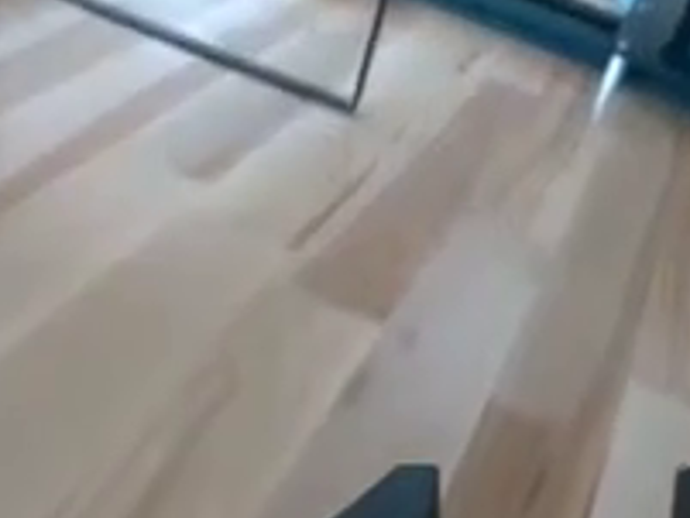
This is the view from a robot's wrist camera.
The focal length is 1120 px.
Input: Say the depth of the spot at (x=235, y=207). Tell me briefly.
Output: Roughly 17.4 inches.
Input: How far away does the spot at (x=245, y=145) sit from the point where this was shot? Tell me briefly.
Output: About 19.4 inches from the camera.
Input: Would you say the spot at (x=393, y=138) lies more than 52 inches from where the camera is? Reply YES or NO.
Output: NO.
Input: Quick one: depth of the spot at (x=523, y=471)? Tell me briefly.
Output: It's about 13.6 inches away.
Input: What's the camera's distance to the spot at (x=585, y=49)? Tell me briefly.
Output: Looks like 28.4 inches.
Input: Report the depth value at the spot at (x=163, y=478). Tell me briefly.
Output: 12.0 inches.
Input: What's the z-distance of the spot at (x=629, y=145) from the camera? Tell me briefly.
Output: 24.3 inches.
